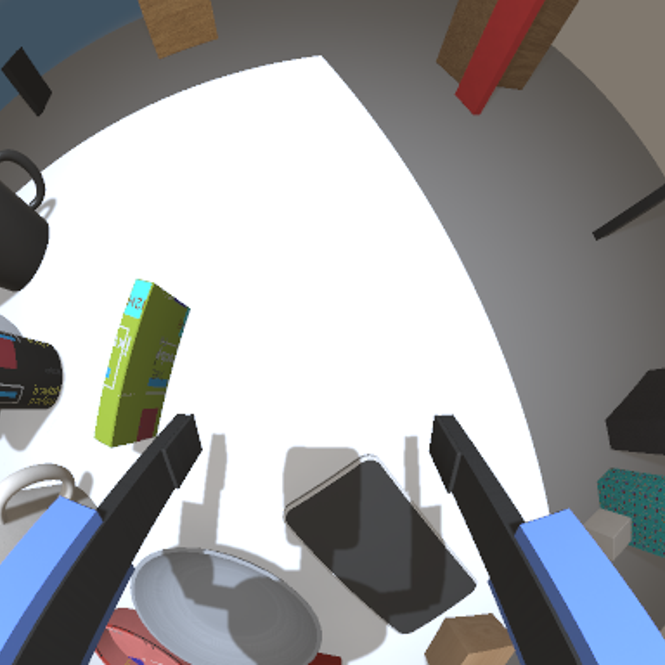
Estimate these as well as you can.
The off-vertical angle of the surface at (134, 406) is 0 degrees.
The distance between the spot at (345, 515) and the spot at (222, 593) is 11 cm.
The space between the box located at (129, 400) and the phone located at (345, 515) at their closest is 9 cm.
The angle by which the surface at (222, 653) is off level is 44 degrees.
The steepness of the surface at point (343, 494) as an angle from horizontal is 0 degrees.
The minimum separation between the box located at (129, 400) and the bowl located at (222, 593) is 7 cm.
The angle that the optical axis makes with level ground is 79 degrees.
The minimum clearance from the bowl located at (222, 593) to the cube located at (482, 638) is 10 cm.
